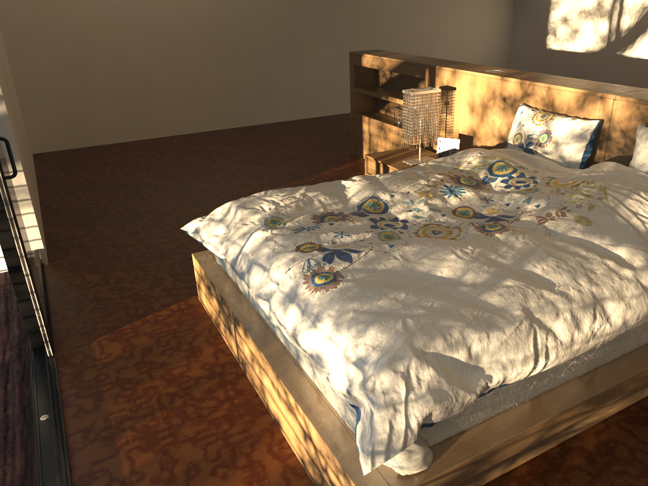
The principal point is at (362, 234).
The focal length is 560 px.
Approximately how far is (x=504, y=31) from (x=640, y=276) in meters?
7.16

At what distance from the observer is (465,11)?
7.83 meters

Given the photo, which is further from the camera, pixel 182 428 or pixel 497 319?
pixel 182 428

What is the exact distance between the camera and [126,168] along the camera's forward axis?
5.25 metres

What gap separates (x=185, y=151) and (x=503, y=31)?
513cm

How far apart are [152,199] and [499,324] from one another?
350cm

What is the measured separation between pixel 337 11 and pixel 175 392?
18.8 ft

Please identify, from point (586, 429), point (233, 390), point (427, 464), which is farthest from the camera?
point (233, 390)

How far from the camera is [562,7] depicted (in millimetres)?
7532

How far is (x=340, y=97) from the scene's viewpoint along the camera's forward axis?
7312mm

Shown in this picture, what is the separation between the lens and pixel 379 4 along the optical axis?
7.14m

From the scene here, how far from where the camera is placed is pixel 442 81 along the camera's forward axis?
4140 mm

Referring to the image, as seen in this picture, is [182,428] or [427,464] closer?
[427,464]

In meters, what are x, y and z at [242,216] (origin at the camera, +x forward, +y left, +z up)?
(2.47, 0.53, 0.08)

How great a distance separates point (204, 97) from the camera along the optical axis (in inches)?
253

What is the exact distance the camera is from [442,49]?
786cm

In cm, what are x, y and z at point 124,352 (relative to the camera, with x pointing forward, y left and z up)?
(255, 109, -54)

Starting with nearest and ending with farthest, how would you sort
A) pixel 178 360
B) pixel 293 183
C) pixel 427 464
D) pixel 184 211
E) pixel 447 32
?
pixel 427 464 < pixel 178 360 < pixel 184 211 < pixel 293 183 < pixel 447 32

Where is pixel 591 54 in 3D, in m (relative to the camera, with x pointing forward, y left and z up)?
(7.30, -2.99, 2.35)

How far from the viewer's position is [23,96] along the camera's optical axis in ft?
18.2

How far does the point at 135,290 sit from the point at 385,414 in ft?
6.97

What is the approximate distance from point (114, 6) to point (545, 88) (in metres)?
4.55

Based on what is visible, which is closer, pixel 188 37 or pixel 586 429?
pixel 586 429
